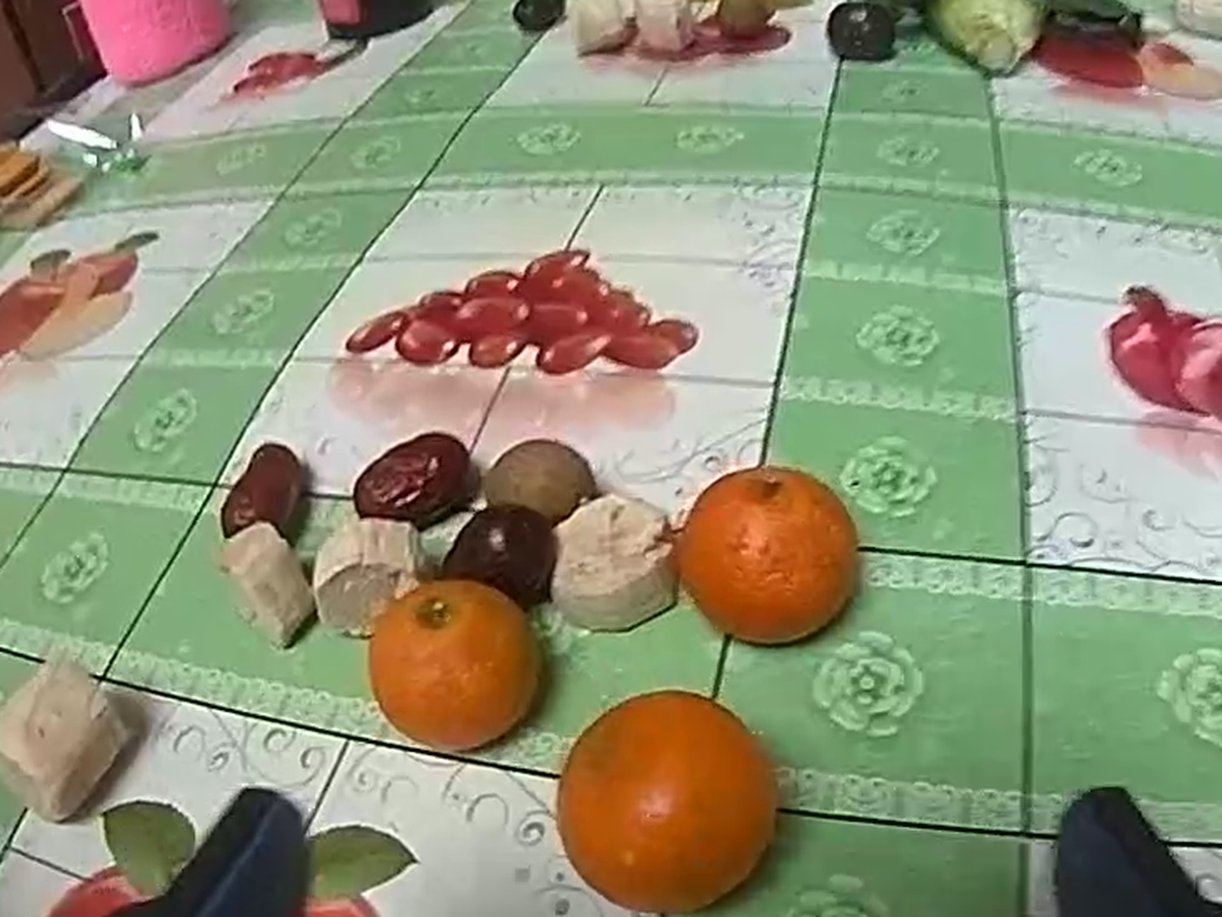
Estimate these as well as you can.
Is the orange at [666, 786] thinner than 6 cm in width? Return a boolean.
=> True
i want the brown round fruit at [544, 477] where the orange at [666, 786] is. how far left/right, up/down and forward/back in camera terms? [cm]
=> 2.5 to the right, 4.6 down, 6.5 back
